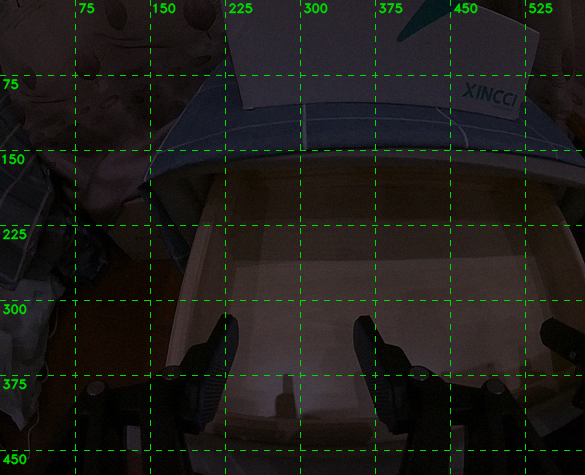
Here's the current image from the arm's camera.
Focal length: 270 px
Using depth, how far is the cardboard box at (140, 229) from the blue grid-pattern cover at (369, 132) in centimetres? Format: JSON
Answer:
{"result_cm": 56.9}
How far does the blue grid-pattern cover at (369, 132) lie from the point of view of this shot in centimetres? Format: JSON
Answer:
{"result_cm": 17.3}
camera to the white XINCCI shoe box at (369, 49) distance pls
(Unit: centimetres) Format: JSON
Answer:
{"result_cm": 17.1}
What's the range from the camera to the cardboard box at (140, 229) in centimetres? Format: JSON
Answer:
{"result_cm": 56.5}
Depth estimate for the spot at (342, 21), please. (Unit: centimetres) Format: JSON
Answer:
{"result_cm": 15.4}
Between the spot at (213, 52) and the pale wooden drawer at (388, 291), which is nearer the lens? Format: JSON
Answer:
{"result": "pale wooden drawer at (388, 291)"}
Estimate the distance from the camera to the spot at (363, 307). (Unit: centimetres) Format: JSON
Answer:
{"result_cm": 24.7}
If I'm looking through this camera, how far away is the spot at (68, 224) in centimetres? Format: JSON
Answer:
{"result_cm": 52.4}
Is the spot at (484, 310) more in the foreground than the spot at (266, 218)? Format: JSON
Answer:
{"result": true}
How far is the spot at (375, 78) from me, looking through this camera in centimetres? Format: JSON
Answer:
{"result_cm": 19.3}
